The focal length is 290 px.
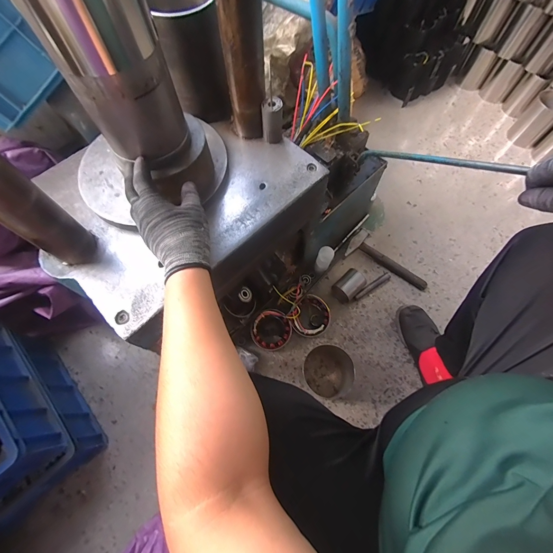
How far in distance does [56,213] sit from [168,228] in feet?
0.599

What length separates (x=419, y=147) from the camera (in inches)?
45.32

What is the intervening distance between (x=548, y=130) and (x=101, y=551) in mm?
1897

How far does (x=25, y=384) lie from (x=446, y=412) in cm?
83.5

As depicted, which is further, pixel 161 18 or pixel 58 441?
pixel 58 441

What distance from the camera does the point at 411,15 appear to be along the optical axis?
41.98 inches

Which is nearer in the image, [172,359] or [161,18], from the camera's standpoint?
[172,359]

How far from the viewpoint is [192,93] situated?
538mm

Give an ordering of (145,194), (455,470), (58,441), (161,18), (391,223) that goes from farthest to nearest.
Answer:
(391,223), (58,441), (161,18), (145,194), (455,470)

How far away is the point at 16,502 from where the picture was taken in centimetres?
63.9

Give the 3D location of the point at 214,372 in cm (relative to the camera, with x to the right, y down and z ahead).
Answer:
(-6.3, 9.8, 29.2)

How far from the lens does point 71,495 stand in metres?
0.719

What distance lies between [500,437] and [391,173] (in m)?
1.004

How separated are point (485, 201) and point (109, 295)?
4.006 ft

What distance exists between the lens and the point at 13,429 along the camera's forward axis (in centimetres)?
53.8

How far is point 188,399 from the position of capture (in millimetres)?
274

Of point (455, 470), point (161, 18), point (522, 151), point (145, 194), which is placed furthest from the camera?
point (522, 151)

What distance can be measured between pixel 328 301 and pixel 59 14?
800 mm

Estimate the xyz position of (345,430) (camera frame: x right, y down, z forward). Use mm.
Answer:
(101, 226, 423)

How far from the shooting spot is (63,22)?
280mm

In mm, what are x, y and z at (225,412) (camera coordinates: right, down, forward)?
(-48, 129, 274)

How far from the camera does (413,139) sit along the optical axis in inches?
45.88

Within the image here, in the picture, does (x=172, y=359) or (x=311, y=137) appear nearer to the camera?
(x=172, y=359)
